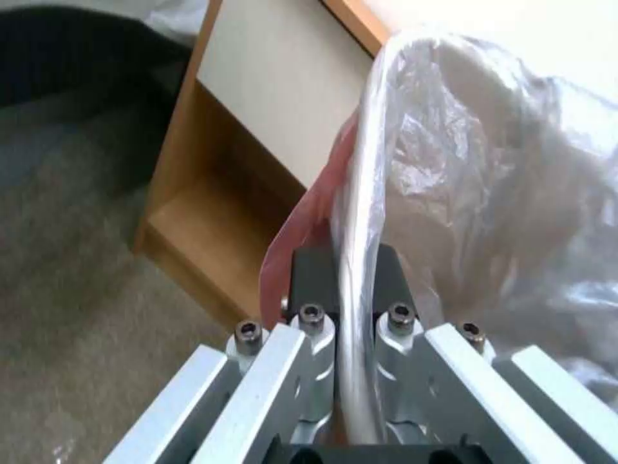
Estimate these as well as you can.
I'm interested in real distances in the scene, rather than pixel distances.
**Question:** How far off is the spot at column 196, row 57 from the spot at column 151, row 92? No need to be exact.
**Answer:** Best guess: 0.46 m.

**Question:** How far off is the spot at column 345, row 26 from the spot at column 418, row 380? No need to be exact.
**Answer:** Best guess: 0.32 m.

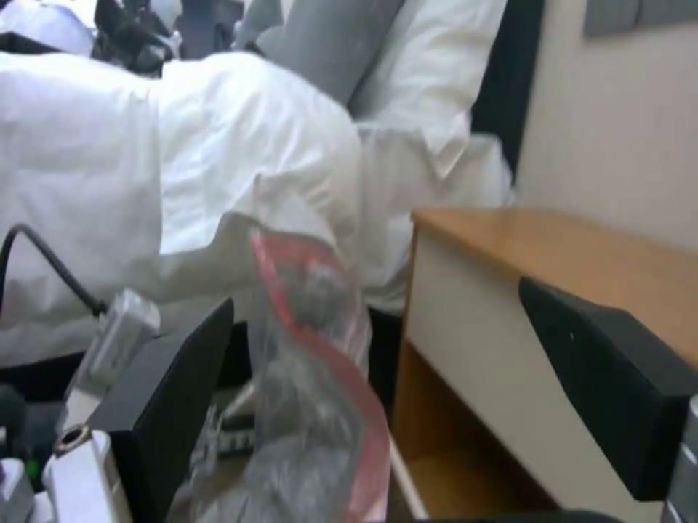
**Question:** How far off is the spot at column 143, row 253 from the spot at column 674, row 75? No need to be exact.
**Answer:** Best guess: 0.77 m.

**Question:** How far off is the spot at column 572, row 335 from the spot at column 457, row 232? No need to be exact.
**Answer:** Best guess: 0.37 m.

